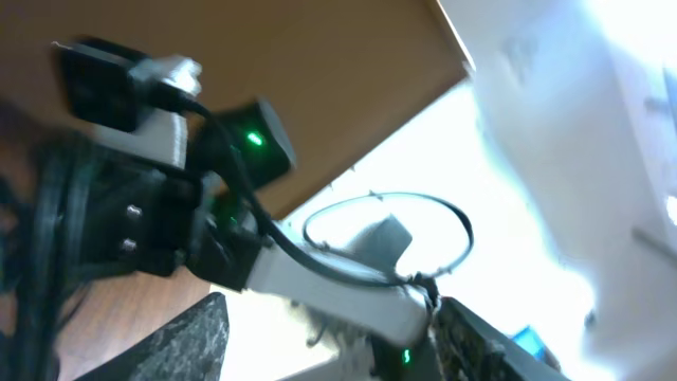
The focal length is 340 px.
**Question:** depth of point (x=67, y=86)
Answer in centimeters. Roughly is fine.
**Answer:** 18cm.

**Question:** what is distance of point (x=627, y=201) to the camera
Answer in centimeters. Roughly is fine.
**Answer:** 274cm.

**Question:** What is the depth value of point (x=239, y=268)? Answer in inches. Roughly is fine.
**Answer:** 12in.

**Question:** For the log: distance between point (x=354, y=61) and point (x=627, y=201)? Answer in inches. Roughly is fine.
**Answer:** 120in.

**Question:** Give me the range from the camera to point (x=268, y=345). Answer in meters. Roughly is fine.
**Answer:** 2.13m.

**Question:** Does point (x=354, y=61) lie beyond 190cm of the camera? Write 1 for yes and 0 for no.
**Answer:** 0

